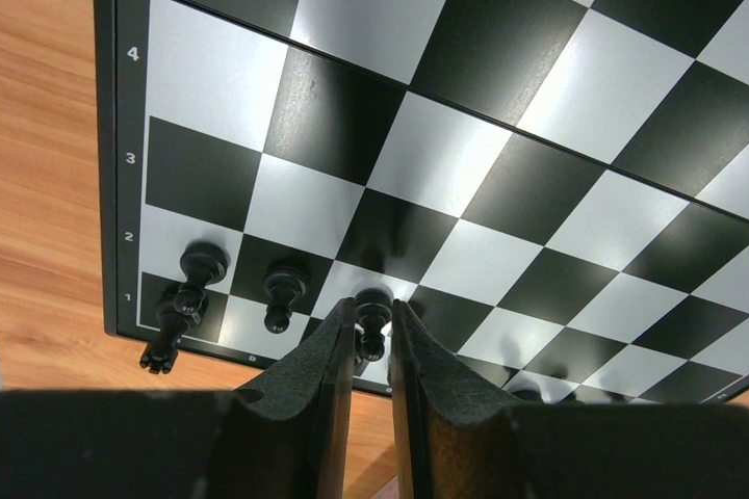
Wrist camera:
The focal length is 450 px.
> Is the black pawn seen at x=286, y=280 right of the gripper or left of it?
Going by the photo, left.
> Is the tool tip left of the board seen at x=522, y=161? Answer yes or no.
yes
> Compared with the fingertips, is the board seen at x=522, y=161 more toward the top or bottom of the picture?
The board seen at x=522, y=161 is nearer the top of the picture than the fingertips.
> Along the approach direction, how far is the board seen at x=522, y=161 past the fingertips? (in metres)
About 0.021 m along the axis.
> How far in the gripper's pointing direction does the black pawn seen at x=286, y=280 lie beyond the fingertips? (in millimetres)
11 mm forward.
